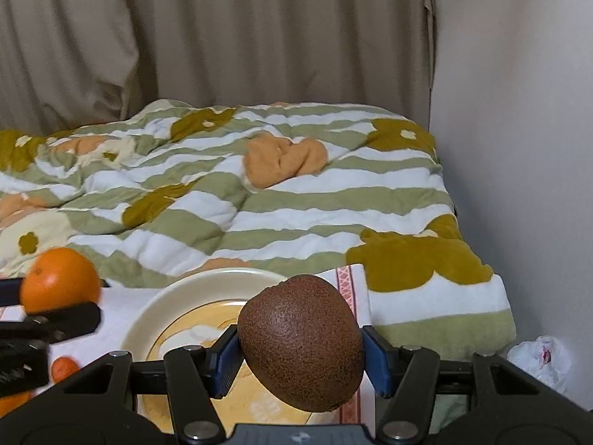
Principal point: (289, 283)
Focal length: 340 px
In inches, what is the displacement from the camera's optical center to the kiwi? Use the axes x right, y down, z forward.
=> [0.0, 1.3, 4.7]
